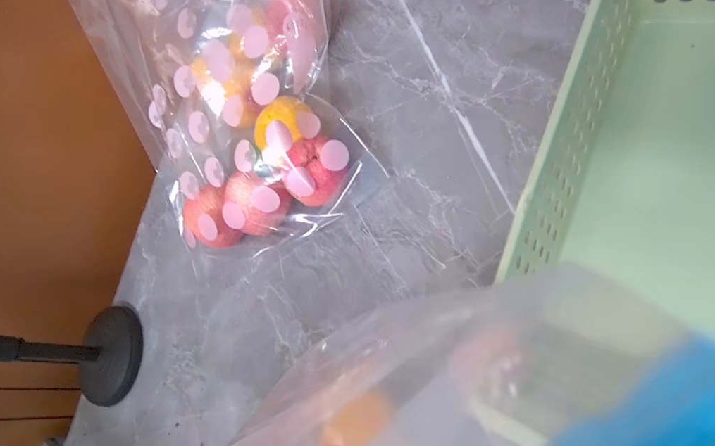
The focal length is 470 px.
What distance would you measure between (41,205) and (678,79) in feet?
2.122

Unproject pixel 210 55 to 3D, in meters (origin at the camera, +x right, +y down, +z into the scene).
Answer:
(-0.135, -0.143, 0.441)

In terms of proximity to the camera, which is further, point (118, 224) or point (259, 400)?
point (118, 224)

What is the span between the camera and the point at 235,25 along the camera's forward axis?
434 mm

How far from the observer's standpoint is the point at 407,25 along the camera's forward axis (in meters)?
0.471

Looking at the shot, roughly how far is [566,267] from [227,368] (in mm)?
337

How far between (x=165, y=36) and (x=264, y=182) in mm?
174

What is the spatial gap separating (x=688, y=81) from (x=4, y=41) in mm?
641

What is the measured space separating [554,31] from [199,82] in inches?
12.13

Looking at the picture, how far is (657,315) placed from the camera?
0.969 ft

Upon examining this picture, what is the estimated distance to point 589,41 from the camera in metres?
0.291

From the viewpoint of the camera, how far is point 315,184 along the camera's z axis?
415 millimetres

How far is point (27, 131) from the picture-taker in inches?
21.51

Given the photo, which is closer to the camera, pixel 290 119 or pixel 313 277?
pixel 290 119

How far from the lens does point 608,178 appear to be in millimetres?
335

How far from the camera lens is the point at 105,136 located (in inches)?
24.24

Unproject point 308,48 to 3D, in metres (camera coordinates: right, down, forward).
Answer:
(-0.043, -0.139, 0.416)

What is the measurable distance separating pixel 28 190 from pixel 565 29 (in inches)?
23.04

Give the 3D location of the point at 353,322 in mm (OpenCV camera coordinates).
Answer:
(-4, 81, 409)

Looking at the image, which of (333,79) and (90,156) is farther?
(90,156)

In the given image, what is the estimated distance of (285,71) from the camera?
410 mm

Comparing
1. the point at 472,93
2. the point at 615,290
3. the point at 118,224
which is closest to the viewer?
the point at 615,290

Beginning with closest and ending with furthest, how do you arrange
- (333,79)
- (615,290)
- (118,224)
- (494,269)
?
(615,290), (494,269), (333,79), (118,224)
